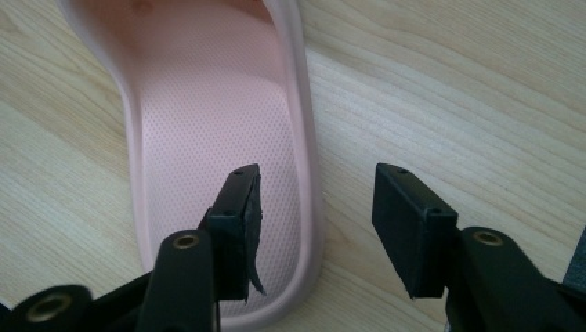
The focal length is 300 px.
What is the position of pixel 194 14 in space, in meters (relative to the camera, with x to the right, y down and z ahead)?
(-0.054, -0.084, 0.165)

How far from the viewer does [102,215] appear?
15.9 centimetres

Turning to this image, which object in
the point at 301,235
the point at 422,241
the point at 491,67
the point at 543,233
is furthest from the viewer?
the point at 491,67

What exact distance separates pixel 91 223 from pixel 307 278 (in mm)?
118

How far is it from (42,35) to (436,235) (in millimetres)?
239

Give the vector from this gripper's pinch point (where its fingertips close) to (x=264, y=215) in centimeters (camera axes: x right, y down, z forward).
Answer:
(-2.0, 1.2, 1.3)

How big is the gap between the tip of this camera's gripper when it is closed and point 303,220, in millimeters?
21

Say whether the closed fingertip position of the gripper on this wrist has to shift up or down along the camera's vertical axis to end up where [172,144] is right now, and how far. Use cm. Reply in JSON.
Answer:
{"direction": "up", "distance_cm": 1.8}

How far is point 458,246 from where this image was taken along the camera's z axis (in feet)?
0.230

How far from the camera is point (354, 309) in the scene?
14.8 cm

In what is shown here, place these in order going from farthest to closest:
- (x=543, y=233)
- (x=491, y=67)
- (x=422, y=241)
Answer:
(x=491, y=67), (x=543, y=233), (x=422, y=241)

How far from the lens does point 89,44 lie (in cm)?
12.0

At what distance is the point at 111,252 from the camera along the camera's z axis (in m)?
0.155

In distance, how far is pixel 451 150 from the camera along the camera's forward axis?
16.4cm

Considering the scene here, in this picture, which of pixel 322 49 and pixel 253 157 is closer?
pixel 253 157

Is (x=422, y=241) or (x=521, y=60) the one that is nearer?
(x=422, y=241)

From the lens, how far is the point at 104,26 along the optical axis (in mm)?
126

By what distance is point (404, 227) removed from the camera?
0.081 m

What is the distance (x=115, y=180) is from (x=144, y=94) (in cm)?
5.4

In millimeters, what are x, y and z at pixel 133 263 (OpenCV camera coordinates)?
(-81, 50, 153)

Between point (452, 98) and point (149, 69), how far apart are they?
0.538 feet

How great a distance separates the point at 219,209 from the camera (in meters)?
0.074

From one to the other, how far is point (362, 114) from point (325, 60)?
0.040 m

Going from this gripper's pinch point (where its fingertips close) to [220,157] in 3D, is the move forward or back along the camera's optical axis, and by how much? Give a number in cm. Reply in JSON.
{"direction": "forward", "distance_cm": 2.1}

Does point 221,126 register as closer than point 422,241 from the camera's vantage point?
No

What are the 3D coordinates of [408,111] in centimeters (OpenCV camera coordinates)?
(6.6, -3.1, 16.9)

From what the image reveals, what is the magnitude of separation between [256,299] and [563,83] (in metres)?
0.205
